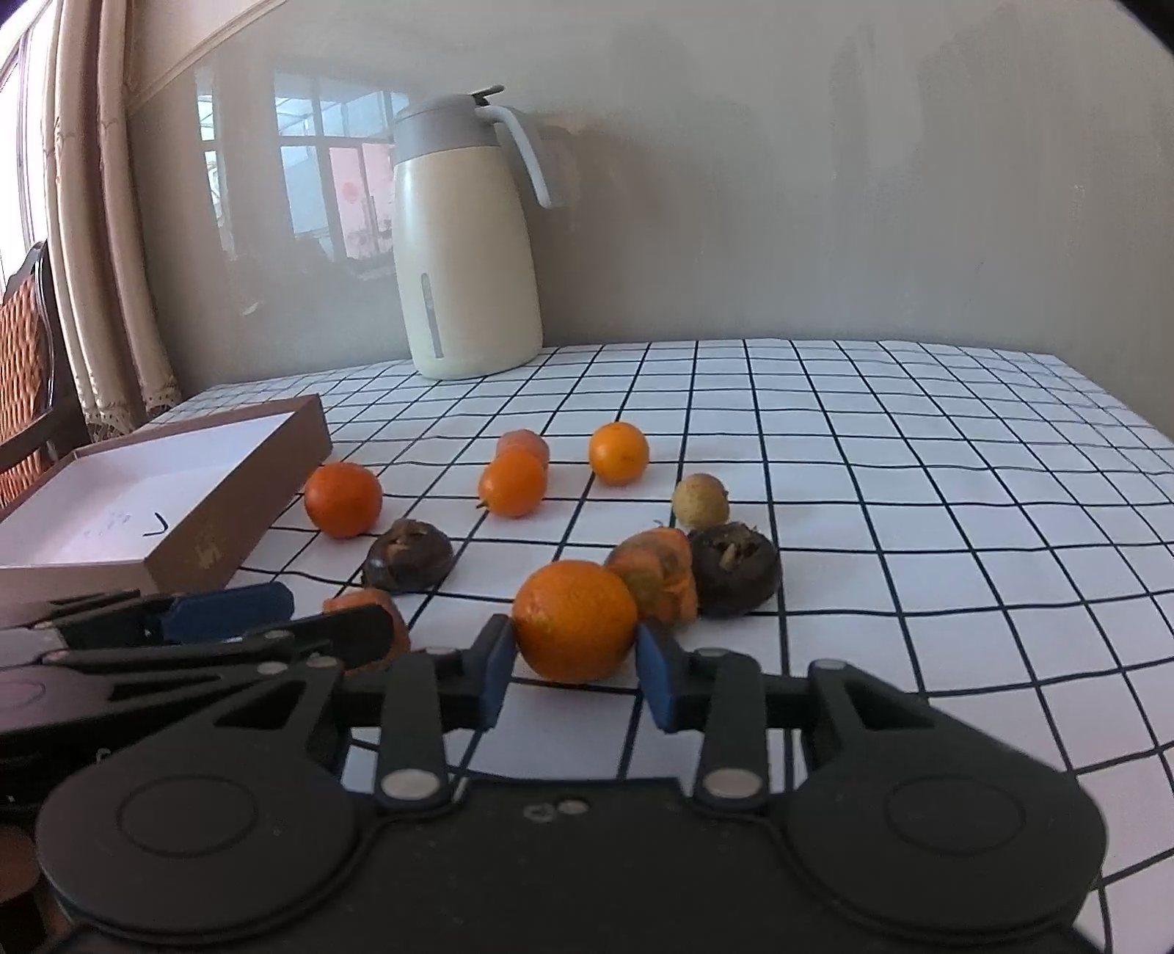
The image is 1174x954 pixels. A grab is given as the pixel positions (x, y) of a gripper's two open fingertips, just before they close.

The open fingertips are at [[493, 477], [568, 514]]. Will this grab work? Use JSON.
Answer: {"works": true}

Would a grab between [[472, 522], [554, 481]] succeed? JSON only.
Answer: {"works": true}

